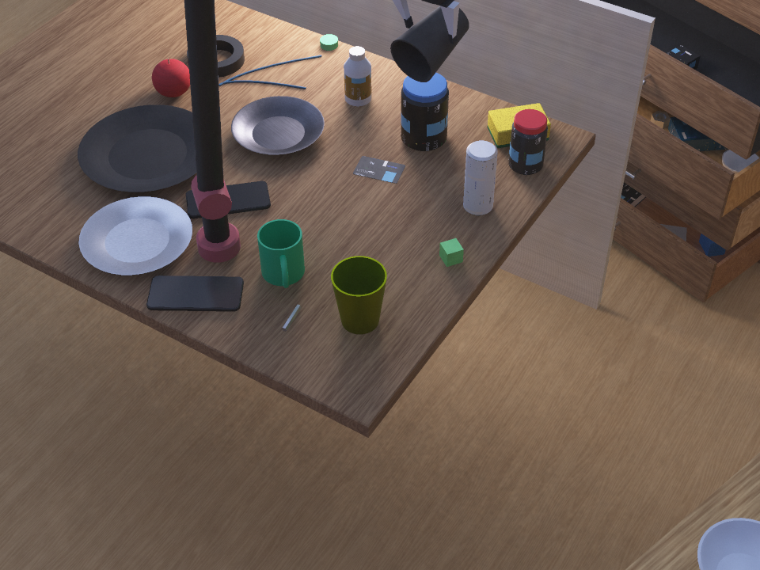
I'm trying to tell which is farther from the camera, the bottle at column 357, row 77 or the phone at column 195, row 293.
It's the bottle.

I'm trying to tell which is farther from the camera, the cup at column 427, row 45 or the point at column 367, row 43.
It's the point at column 367, row 43.

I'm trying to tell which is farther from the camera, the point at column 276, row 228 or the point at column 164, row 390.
It's the point at column 164, row 390.

